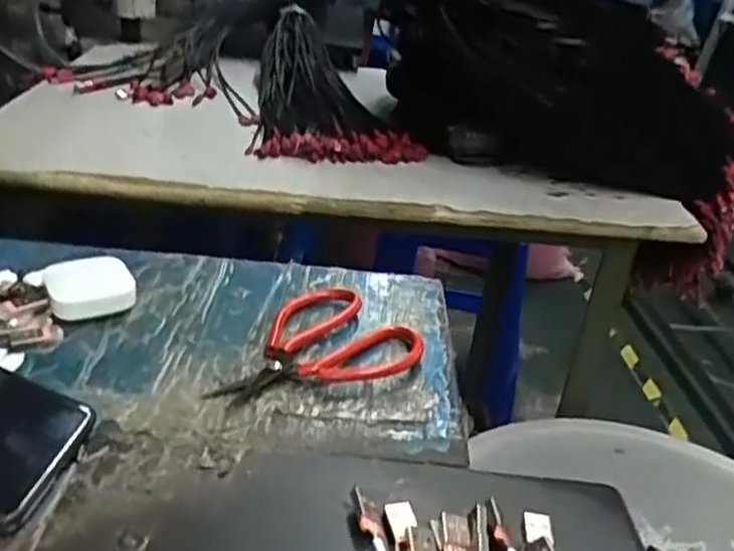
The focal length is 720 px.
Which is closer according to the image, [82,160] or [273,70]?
[82,160]

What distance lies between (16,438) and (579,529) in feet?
0.838

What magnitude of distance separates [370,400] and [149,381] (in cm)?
11.9

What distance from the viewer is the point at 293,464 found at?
13.62 inches

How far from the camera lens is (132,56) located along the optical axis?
1.221 metres

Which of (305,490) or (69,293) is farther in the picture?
(69,293)

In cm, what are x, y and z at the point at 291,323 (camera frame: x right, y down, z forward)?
(-4.7, 3.0, 44.8)

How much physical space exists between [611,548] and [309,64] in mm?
965

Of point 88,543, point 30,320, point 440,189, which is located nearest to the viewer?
point 88,543

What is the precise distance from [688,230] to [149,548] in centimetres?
62.0

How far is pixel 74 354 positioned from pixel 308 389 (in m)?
0.131

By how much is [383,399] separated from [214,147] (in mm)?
575

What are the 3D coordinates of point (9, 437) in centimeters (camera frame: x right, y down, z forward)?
(-15.8, 7.2, 31.9)

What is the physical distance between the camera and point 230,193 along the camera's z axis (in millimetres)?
732

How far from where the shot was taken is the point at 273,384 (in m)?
0.389

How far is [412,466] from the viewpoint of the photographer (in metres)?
0.350

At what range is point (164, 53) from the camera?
1213mm

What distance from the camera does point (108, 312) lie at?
0.430m

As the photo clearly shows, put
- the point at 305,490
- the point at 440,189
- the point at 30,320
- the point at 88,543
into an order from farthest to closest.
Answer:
the point at 440,189
the point at 30,320
the point at 305,490
the point at 88,543

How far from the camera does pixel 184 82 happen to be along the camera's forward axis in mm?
1073

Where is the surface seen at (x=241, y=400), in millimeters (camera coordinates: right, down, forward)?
(-65, 65, 376)

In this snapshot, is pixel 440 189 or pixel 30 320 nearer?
pixel 30 320

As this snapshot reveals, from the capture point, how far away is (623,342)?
1937mm
